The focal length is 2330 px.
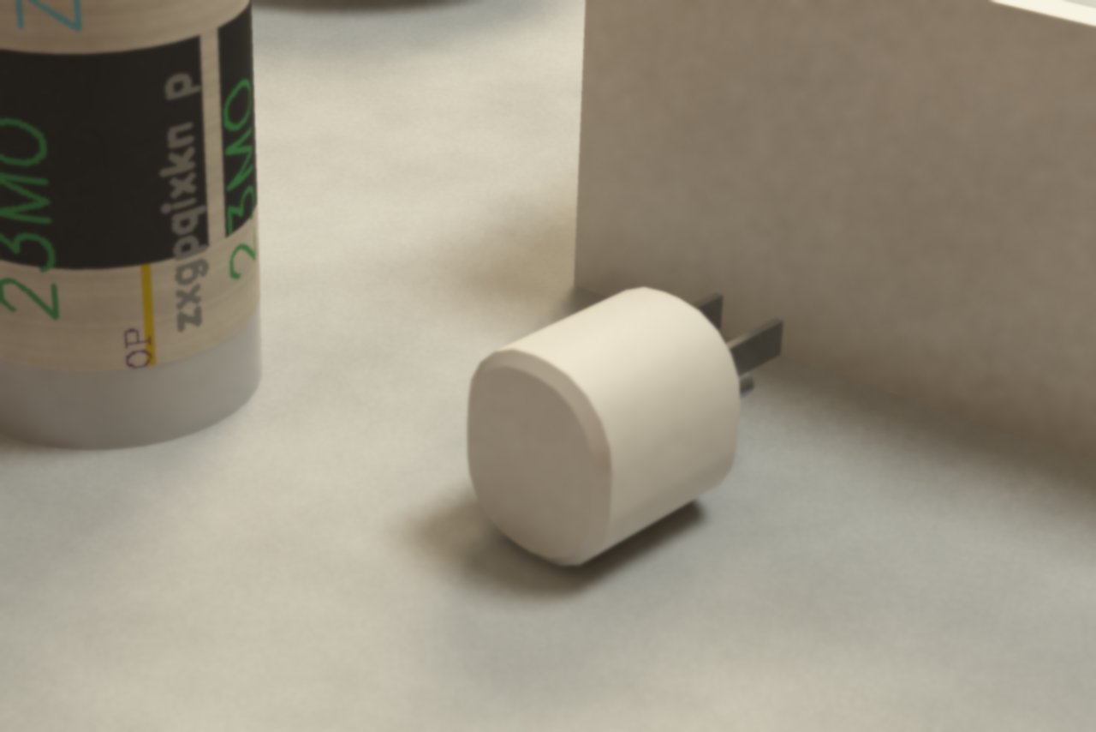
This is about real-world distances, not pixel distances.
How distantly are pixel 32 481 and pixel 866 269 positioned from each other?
146 mm

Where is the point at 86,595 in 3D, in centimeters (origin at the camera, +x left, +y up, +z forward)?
(6.9, -3.4, 35.0)

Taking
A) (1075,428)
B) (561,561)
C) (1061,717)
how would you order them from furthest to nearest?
(1075,428)
(561,561)
(1061,717)

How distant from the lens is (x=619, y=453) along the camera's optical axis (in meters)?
0.34

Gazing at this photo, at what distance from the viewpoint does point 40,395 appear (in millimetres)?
383

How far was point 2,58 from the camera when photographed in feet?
1.17

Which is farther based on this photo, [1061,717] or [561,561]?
[561,561]

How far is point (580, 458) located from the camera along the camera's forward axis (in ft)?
1.13

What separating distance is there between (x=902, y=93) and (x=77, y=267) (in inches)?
5.45

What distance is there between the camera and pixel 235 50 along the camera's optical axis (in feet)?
1.22

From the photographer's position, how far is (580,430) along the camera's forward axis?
343 millimetres

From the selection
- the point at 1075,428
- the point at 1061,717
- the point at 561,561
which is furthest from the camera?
the point at 1075,428

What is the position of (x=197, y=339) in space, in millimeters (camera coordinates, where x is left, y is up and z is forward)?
(58, 4, 386)

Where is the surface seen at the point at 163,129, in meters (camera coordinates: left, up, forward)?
(0.060, 0.037, 0.365)

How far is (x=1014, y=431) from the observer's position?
0.40 metres

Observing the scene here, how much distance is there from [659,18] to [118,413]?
4.61 inches

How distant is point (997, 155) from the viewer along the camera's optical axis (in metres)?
0.38

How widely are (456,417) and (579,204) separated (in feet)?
0.19

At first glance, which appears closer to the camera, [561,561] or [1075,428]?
[561,561]

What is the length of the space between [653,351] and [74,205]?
94 mm

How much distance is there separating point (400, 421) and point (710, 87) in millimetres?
80

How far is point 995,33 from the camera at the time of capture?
375 mm

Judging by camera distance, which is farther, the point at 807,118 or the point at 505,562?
the point at 807,118
